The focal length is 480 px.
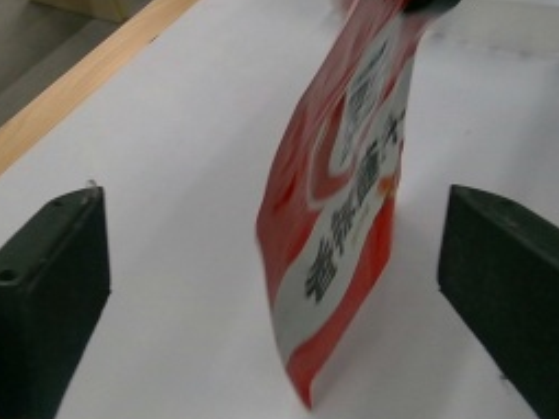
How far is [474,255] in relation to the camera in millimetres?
95

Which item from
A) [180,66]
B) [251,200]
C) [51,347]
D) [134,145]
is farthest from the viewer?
[180,66]

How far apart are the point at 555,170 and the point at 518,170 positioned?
0.02 metres

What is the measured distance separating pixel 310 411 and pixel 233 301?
80mm

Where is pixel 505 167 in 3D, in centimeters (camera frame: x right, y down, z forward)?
(15.4, -2.9, 34.6)

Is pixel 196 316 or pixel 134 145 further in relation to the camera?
pixel 134 145

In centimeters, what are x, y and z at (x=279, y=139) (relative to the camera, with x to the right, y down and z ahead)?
(-0.1, -5.7, 38.7)

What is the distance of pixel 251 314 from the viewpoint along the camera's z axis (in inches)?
11.85

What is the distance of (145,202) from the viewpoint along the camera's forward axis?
1.192 ft

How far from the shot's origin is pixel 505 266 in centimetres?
8.7

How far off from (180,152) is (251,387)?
0.655ft

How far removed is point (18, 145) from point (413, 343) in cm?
40.0

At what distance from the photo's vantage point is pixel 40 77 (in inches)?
60.59

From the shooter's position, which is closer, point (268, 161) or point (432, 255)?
point (432, 255)

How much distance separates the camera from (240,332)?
29.5 centimetres

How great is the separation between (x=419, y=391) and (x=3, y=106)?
1.62 m

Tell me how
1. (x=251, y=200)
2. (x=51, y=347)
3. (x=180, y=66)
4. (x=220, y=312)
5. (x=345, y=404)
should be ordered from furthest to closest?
(x=180, y=66) → (x=251, y=200) → (x=220, y=312) → (x=345, y=404) → (x=51, y=347)

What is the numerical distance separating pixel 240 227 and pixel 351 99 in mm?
177

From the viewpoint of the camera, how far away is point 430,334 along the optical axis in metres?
0.28

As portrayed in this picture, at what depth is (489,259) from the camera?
90 mm

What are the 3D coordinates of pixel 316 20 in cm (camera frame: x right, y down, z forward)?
(3.6, -18.9, 47.6)

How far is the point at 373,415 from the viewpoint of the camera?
0.26 meters

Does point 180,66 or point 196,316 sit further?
point 180,66
